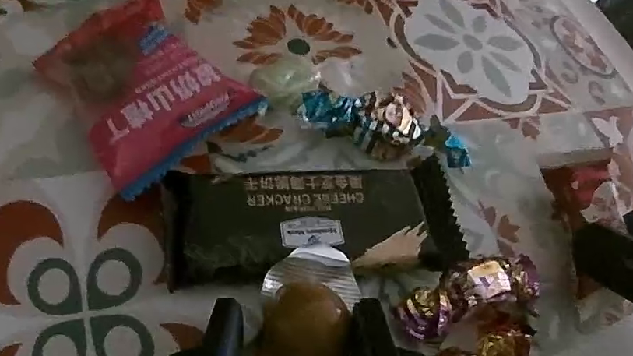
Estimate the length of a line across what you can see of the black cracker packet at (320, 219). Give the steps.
Physical size ≈ 8.9 cm
Opposite edges: (166, 231), (452, 210)
Apparent size = √((452 − 166)² + (231 − 210)²) = 287 px
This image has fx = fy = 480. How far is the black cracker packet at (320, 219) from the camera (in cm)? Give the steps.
Depth = focal length × physical size ÷ apparent size = 480 × 8.9 ÷ 287 = 14.9 cm
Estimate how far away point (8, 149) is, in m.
0.15
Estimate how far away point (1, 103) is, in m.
0.16
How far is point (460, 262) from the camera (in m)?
0.14
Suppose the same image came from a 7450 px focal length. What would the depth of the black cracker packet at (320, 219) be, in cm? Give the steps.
Depth = focal length × physical size ÷ apparent size = 7450 × 8.9 ÷ 287 = 231.0 cm
